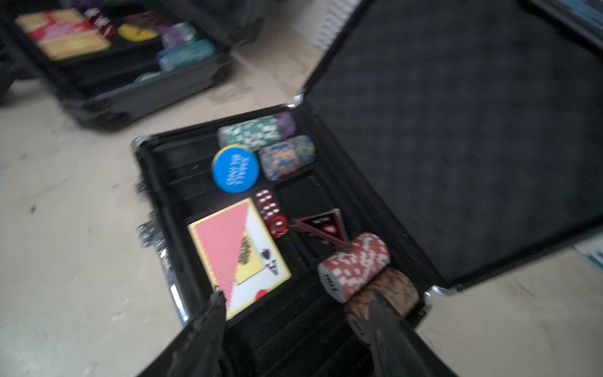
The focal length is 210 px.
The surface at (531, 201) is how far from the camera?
20.3 cm
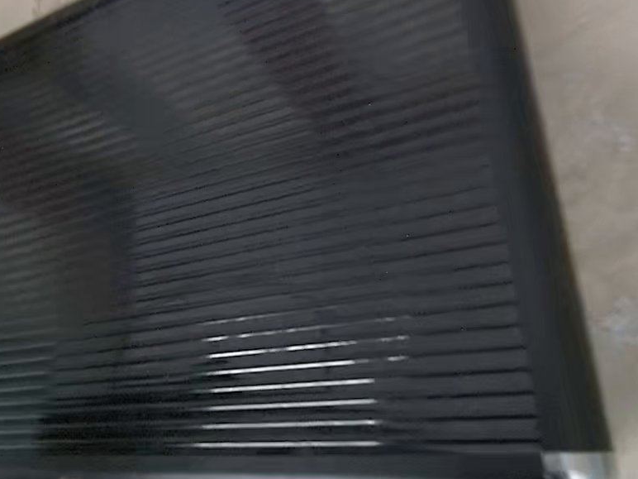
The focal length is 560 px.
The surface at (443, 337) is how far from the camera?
16.9 cm
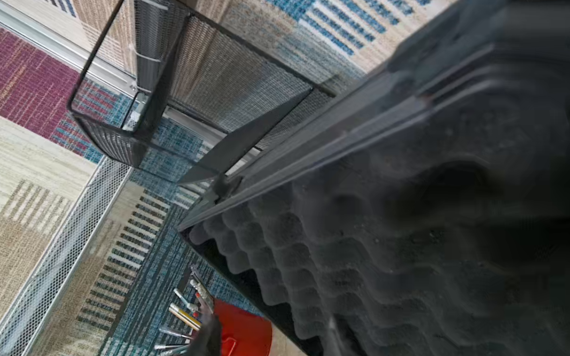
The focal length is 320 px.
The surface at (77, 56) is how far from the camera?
59.2 cm
